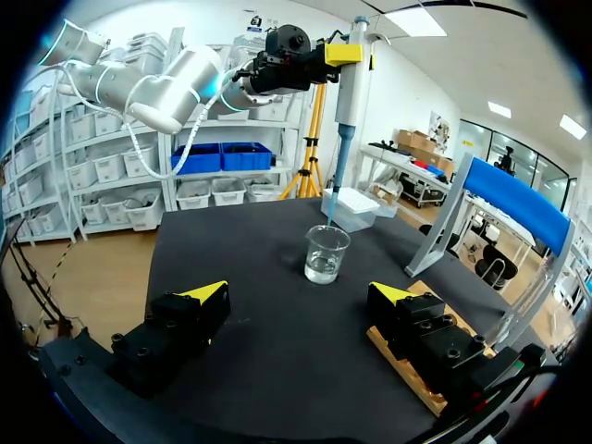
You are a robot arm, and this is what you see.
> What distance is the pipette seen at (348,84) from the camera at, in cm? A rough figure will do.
Maybe 17 cm.
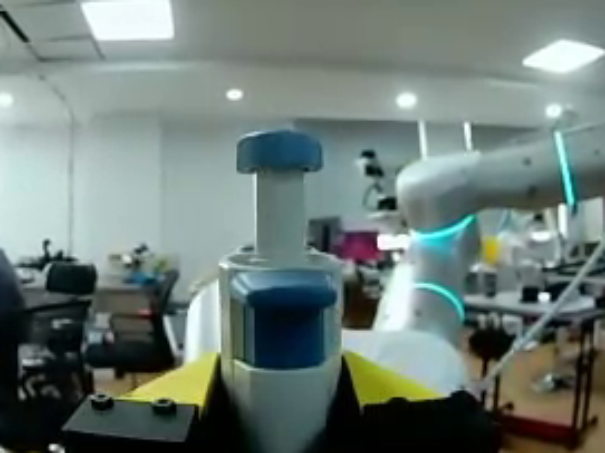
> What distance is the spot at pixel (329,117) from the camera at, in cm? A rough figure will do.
Maybe 538 cm.
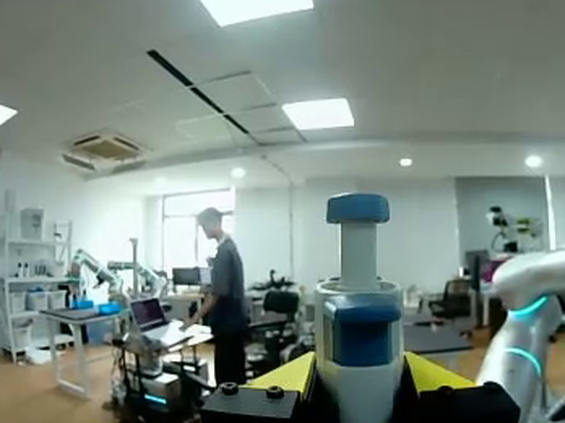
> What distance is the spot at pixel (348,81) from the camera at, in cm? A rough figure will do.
Maybe 264 cm.
